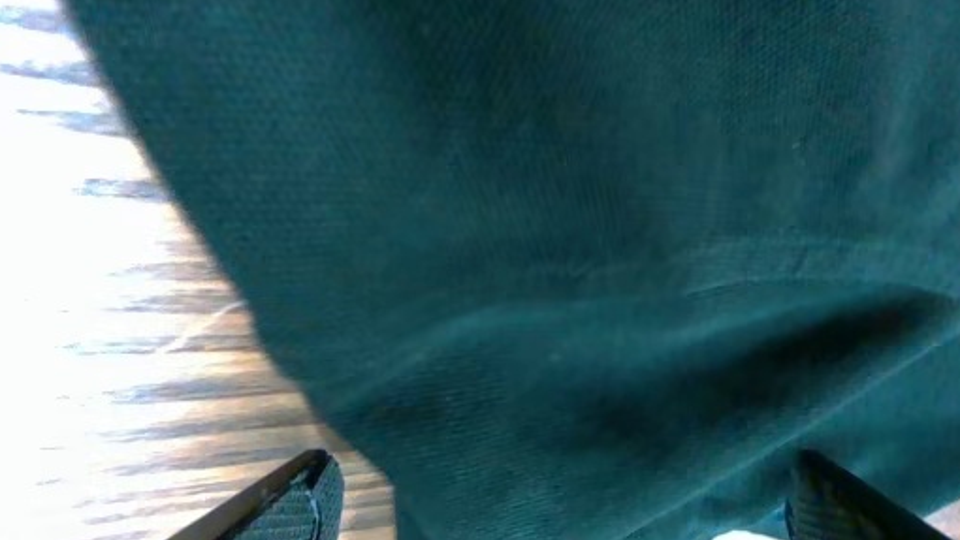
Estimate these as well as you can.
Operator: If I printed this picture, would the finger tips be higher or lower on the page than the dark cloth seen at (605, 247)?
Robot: lower
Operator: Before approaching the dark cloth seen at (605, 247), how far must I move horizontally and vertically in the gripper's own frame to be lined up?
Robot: right by 0.006 m; up by 0.037 m
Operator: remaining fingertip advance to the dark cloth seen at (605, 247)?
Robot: 0.006 m
